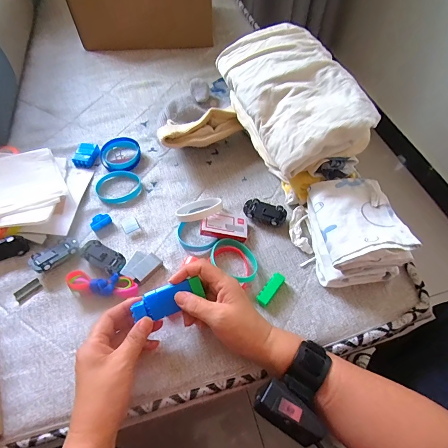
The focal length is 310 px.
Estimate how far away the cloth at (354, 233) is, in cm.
41.9
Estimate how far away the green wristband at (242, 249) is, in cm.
44.1
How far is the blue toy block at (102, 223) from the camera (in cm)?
47.4
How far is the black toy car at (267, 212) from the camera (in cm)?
48.1
